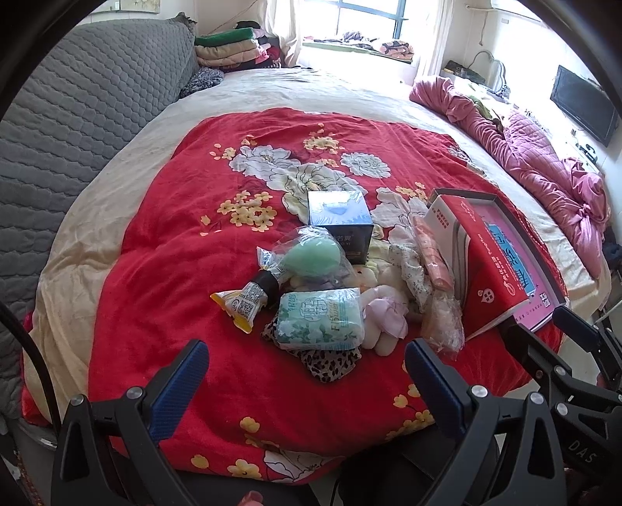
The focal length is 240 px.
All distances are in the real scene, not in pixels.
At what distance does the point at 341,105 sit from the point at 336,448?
0.963 metres

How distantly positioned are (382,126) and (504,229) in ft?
1.525

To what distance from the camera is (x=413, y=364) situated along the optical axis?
0.325ft

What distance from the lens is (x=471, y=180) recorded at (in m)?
0.473

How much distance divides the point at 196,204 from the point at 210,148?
8.18 inches

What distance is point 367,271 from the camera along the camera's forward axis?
0.904ft

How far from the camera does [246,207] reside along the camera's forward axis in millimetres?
357

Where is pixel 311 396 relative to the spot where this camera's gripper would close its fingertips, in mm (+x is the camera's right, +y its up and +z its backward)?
(3, -83, -76)

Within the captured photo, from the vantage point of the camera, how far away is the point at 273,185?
40.1 centimetres

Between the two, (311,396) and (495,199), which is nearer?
(311,396)

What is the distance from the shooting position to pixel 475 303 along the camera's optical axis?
0.757 feet

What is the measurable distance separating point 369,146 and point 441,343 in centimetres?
49.3

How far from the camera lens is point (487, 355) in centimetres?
23.9

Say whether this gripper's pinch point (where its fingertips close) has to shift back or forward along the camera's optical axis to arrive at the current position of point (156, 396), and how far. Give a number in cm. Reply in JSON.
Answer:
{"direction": "back", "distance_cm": 6.8}

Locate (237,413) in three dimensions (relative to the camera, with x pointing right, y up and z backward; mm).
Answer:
(-66, -131, -187)

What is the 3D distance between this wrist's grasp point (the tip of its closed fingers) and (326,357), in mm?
103

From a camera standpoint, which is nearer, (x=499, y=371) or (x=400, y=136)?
(x=499, y=371)

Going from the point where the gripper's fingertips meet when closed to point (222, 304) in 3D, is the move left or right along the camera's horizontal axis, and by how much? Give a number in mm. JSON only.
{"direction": "left", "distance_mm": 93}

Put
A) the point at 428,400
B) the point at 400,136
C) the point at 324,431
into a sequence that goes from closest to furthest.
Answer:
1. the point at 428,400
2. the point at 324,431
3. the point at 400,136

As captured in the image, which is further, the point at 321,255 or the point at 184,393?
the point at 321,255

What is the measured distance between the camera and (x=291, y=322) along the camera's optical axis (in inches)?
8.26

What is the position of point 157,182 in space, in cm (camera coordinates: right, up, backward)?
(-28.4, 16.8, -36.0)

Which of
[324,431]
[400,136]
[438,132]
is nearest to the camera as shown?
[324,431]

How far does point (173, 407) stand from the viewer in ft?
0.230

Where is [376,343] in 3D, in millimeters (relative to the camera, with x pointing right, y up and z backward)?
(70, -73, -230)

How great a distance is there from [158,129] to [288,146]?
19.50 inches

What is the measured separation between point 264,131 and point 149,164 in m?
0.298
